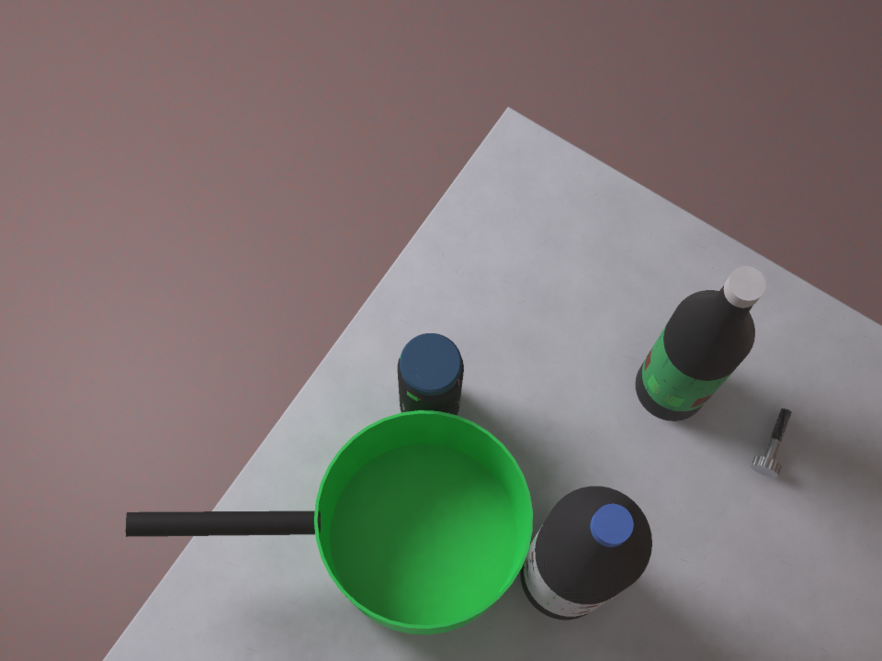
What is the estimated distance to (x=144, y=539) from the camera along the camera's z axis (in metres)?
1.897

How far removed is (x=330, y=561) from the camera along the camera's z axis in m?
1.107

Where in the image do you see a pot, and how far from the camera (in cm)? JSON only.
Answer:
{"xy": [401, 521], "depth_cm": 116.4}

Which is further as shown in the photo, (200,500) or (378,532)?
(200,500)

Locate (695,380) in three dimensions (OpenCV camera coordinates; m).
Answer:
(0.235, 0.046, 1.068)

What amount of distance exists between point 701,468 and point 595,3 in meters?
1.312

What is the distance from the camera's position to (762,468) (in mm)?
1172

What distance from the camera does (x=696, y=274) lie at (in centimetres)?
126.1

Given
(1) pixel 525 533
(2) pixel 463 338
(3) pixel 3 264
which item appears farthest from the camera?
(3) pixel 3 264

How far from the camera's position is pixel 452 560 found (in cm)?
115.2

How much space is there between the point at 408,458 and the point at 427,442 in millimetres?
26

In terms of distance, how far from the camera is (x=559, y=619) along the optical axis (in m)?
1.138

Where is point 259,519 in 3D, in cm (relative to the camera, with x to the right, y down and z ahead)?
(-16.4, 17.1, 104.3)

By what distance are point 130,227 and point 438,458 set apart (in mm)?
1097

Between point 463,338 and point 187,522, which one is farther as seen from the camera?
point 463,338

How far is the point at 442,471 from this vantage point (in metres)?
1.181

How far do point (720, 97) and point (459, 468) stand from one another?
4.145ft

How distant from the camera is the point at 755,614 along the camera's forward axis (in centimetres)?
114.4
